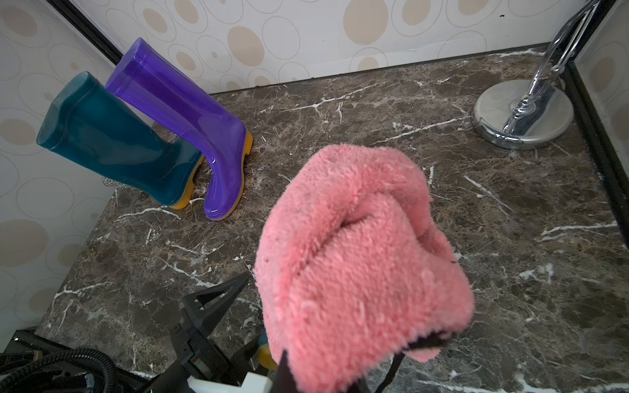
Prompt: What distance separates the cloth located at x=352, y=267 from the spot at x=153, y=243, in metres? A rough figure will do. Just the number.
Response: 0.63

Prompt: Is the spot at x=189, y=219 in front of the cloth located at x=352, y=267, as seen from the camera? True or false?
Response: False.

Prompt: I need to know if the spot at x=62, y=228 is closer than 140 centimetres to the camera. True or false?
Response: True.

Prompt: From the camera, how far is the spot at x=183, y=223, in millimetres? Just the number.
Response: 545

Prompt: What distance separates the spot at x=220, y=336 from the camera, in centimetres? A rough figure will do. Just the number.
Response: 40

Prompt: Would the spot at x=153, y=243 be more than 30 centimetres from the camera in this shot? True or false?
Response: True.

